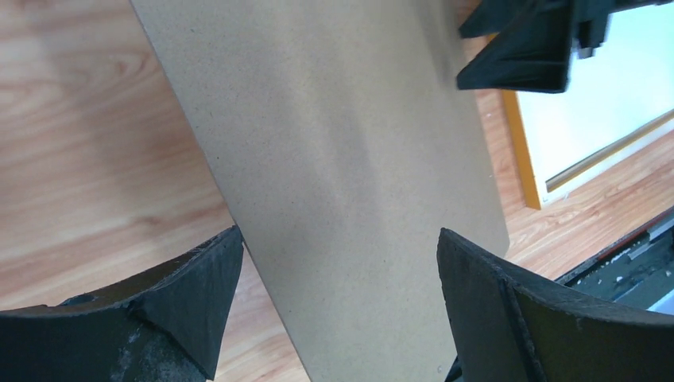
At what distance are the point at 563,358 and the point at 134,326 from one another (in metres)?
0.085

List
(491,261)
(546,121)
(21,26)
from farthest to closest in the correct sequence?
1. (546,121)
2. (21,26)
3. (491,261)

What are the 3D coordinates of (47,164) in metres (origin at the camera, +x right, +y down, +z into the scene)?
(-0.211, -0.021, 0.242)

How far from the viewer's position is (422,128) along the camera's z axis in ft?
1.087

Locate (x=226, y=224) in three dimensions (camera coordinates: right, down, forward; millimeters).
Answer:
(-99, 26, 291)

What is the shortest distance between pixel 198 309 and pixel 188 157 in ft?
0.660

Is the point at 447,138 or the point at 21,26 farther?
the point at 447,138

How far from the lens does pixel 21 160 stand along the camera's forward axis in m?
0.236

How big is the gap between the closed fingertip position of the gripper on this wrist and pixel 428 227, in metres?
0.218

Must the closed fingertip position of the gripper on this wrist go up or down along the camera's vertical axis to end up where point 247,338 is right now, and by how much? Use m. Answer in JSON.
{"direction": "down", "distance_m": 0.114}

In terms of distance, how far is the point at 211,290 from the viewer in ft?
0.362

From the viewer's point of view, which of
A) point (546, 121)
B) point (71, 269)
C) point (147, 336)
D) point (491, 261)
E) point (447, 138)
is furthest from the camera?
point (546, 121)

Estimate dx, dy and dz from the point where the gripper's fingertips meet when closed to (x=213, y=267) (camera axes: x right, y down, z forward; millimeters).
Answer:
(-41, 6, -39)

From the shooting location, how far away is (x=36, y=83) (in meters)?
0.233

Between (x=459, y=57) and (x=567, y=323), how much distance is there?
13.17 inches

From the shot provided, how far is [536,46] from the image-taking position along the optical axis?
24.4cm

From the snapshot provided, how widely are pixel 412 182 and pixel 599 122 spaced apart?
282 mm

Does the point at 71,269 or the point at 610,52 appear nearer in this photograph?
the point at 71,269

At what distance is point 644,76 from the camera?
1.468 feet

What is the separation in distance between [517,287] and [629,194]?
534 mm

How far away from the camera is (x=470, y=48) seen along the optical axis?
352 millimetres

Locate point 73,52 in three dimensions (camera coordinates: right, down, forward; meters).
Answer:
(-0.189, -0.099, 0.238)

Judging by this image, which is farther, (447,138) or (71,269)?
(447,138)

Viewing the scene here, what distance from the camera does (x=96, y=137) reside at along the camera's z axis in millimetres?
250

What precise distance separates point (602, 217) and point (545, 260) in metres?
0.113

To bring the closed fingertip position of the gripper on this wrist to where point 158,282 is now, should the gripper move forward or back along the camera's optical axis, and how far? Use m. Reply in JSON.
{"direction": "back", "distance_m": 0.064}
